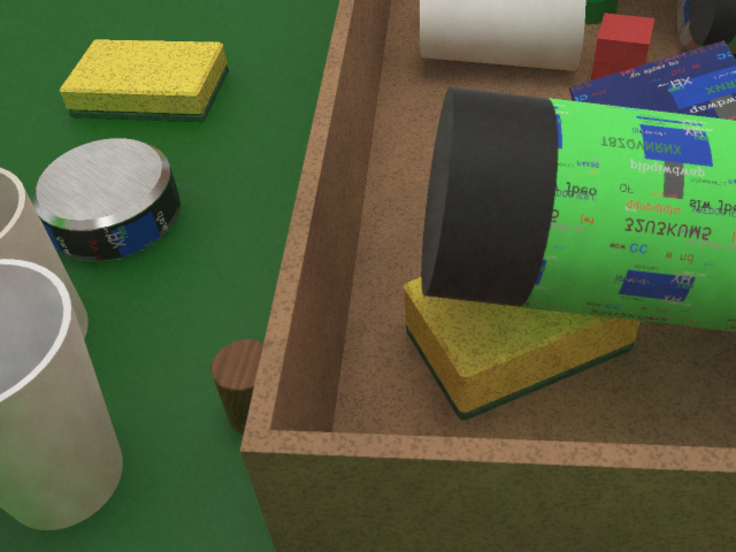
The distance from the camera to the can @ (x=107, y=199) is 481 millimeters.
The distance from the camera to point (x=92, y=288) is 481 millimeters.
The distance from the camera to the sponge @ (x=146, y=81) is 583 millimeters.
The distance from the camera to the cube @ (x=621, y=44) is 554 millimeters.
The distance from the camera to point (x=0, y=328) is 361 millimeters.
The distance from the camera to point (x=131, y=434) is 409 millimeters.
Of the two, point (x=10, y=162) and point (x=702, y=8), the one nearest the camera is point (x=702, y=8).
